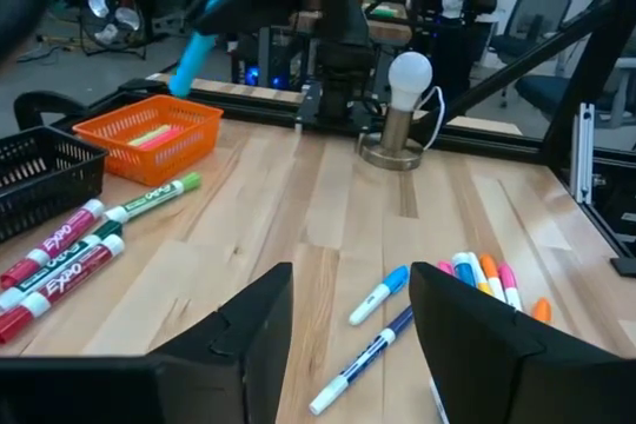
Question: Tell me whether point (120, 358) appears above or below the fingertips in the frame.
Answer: Point (120, 358) appears below the fingertips in the frame.

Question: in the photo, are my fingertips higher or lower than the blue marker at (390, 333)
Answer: The fingertips are higher in the photo.

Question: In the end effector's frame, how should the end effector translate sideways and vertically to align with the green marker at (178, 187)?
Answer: To line the gripper up with the green marker at (178, 187) in its own frame, it should move 17.5 centimetres left and 6.5 centimetres down.

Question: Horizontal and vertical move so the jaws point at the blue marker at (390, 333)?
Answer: Move 4.5 centimetres right and 13.6 centimetres down to align with the blue marker at (390, 333).

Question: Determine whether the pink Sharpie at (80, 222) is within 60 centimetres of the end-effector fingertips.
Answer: Yes

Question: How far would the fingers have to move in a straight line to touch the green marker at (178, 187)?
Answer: Around 37.7 centimetres, I'd say.

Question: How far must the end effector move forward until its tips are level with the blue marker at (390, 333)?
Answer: The blue marker at (390, 333) is 15.6 centimetres ahead.

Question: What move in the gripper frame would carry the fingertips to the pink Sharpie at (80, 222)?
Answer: In the gripper frame, the offset from the fingertips to the pink Sharpie at (80, 222) is 24.5 centimetres left, 7.7 centimetres down and 24.8 centimetres forward.

